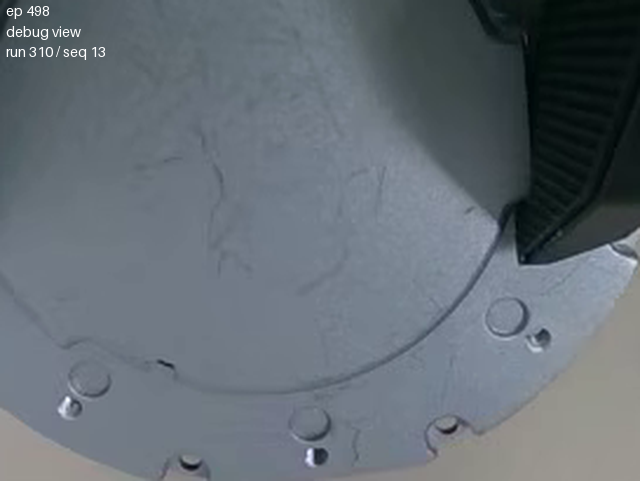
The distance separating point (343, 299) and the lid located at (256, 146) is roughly 1.8 cm.
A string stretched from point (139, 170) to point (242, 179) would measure 1.0 cm.
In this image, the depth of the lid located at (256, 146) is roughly 9.2 cm.
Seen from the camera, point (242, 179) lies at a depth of 9.3 cm.
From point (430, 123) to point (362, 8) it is 1.3 cm.
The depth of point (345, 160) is 9.3 cm.
